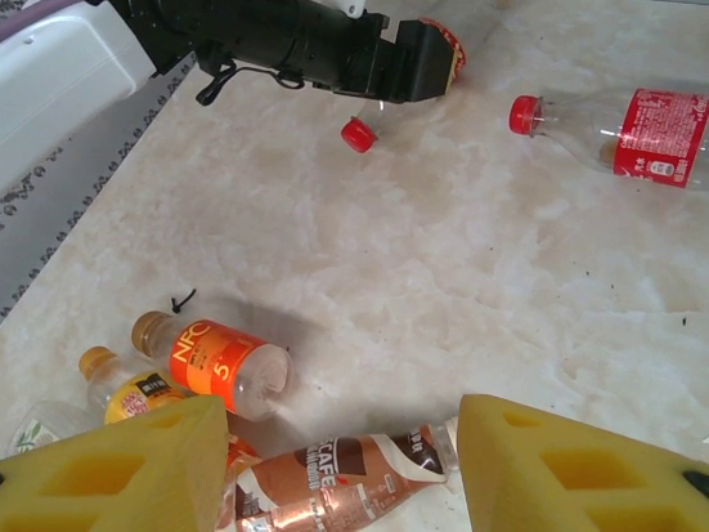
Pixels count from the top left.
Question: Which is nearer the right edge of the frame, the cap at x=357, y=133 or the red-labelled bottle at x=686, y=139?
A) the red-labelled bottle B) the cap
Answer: A)

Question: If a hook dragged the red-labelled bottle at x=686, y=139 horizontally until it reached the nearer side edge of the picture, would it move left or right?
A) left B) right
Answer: B)

